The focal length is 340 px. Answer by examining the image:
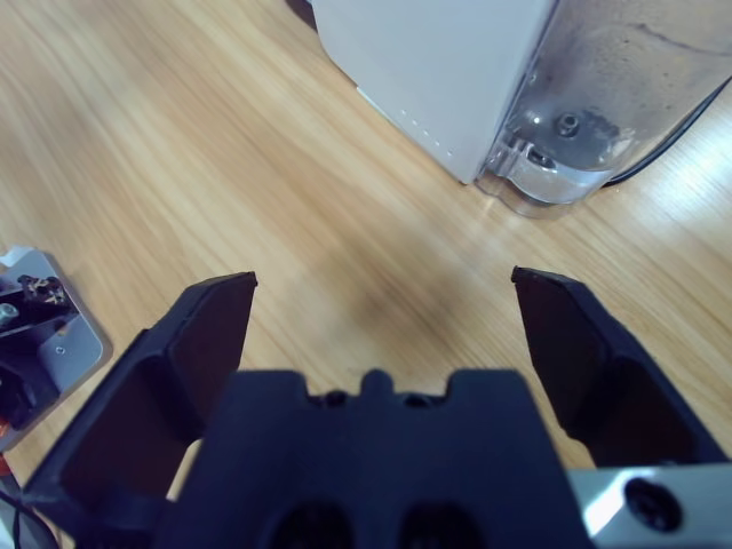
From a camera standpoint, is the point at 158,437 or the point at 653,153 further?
the point at 653,153

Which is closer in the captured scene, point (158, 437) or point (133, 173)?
point (158, 437)

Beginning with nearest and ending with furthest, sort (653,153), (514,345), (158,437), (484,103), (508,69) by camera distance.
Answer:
(158,437) < (508,69) < (484,103) < (514,345) < (653,153)

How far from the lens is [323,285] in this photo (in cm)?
24.4

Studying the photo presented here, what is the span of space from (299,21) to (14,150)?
0.272 metres

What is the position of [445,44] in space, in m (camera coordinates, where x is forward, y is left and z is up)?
(0.174, -0.036, 0.127)

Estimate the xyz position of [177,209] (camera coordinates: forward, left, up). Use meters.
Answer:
(0.261, 0.152, 0.062)

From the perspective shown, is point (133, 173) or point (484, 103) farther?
point (133, 173)

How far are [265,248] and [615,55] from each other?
0.724 feet

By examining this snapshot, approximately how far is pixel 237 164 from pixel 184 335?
0.748 feet

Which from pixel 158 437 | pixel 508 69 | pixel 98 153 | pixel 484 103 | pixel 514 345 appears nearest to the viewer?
pixel 158 437

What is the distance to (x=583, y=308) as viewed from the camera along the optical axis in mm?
86

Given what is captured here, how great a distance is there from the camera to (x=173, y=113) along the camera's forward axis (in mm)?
280

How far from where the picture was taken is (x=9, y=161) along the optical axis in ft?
0.913

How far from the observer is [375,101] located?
0.272 meters

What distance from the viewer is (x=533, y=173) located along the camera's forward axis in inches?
8.34

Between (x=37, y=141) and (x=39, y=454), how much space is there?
255mm

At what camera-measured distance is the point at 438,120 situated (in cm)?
22.5

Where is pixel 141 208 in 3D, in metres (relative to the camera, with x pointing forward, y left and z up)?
(0.262, 0.181, 0.063)

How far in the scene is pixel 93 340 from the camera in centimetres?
23.4

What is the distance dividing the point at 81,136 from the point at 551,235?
38.6cm

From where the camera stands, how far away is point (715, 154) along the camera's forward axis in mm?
254

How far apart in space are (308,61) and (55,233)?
0.246m
